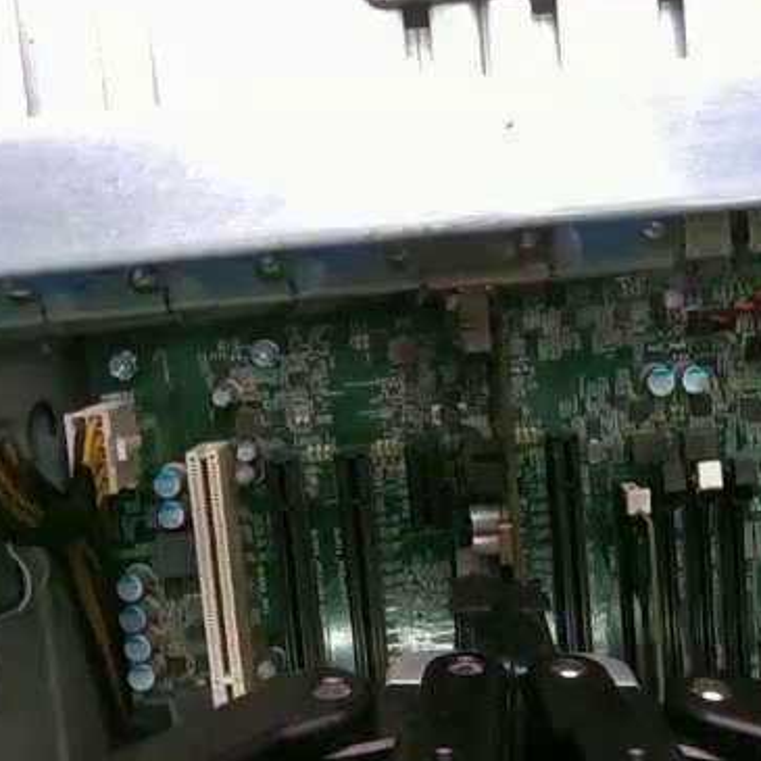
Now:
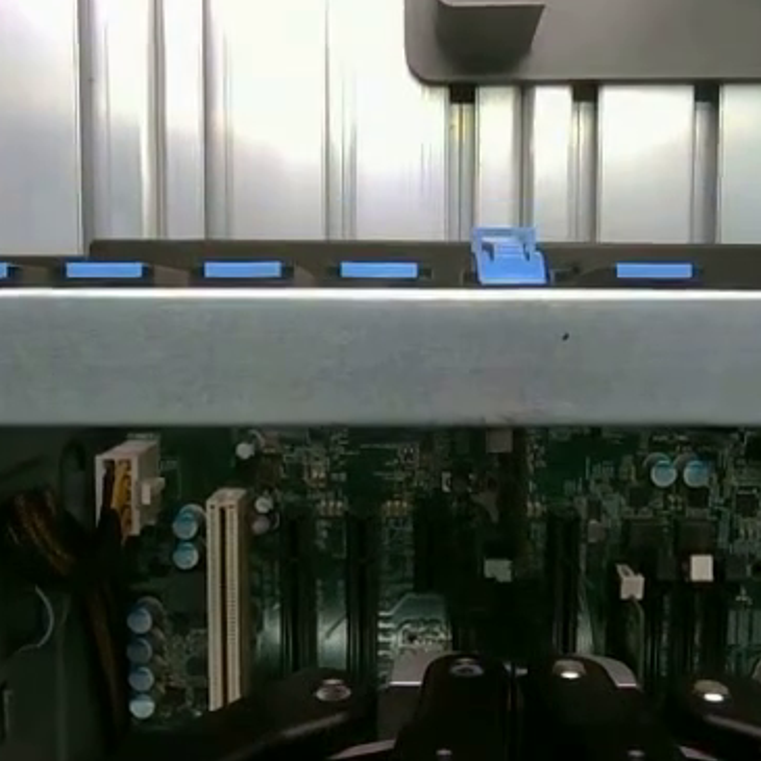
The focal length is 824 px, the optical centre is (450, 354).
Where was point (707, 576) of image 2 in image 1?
[717, 483]
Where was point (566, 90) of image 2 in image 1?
[523, 1]
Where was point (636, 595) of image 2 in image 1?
[644, 508]
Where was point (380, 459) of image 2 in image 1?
[365, 397]
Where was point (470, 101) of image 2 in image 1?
[425, 23]
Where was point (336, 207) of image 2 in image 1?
hidden
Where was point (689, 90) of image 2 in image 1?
out of view
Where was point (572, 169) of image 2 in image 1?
hidden
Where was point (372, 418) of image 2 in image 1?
[302, 237]
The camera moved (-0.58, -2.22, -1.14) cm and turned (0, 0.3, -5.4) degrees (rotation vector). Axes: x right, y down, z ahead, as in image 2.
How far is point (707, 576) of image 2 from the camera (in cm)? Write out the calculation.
Same point in image 1: (717, 483)
Lens distortion: small
Without the rotation = (717, 483) rotated by (0, -0.3, 5.4) degrees = (699, 507)
Parallax in y = 507 - 576 = -69 px
Pixels from centre = 507 - 354 = 153 px
Depth = (focal length · move down - pixels from centre · move ahead) / parallax = (824 · (-2.22) - 153 · (-1.14)) / (-69) = (-1829.28 - (-174.42)) / (-69) = -1654.86 / (-69) = 24.0 cm
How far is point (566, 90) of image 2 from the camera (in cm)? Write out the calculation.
Same point in image 1: (523, 1)
Lens distortion: small
Without the rotation = (523, 1) rotated by (0, -0.3, 5.4) degrees = (552, 9)
Parallax in y = 9 - 90 = -81 px
Pixels from centre = 9 - 354 = -345 px
Depth = (focal length · move down - pixels from centre · move ahead) / parallax = (824 · (-2.22) - (-345) · (-1.14)) / (-81) = (-1829.28 - 393.3) / (-81) = -2222.58 / (-81) = 27.4 cm
